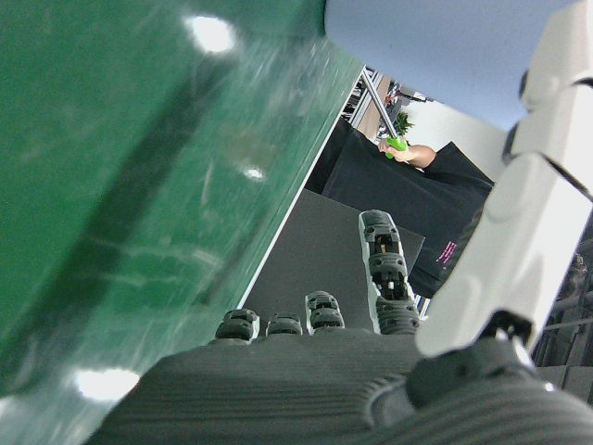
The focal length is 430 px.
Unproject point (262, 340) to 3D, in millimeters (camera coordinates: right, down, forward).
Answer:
(-8, 27, 101)

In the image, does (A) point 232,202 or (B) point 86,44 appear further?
(A) point 232,202

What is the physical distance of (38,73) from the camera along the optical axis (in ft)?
0.213

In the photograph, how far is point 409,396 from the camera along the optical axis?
0.076 meters

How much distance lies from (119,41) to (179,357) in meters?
0.065

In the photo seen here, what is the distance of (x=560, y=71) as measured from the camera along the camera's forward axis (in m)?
0.080

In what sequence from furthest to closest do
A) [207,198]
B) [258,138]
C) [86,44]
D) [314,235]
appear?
[314,235], [258,138], [207,198], [86,44]

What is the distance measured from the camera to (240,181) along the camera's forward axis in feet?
0.603

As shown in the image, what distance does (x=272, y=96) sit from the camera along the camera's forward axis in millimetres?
173

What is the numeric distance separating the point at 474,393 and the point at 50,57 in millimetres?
83

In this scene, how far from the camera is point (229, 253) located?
22.2cm

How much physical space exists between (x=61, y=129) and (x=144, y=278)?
0.222 feet

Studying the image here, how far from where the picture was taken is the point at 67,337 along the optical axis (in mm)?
107

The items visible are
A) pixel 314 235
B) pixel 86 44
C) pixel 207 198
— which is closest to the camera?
pixel 86 44

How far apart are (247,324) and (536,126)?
138mm

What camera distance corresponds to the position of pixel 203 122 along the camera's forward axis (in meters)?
0.125

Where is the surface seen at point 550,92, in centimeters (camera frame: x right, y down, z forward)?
(4.7, -2.5, 7.9)

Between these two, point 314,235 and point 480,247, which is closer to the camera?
point 480,247

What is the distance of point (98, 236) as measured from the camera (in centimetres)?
10.0

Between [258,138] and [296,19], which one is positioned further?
[258,138]

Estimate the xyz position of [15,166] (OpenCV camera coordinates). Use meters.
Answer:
(-0.045, -0.010, 0.069)

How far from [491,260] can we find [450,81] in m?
0.114

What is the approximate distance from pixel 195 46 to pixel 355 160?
144.6cm
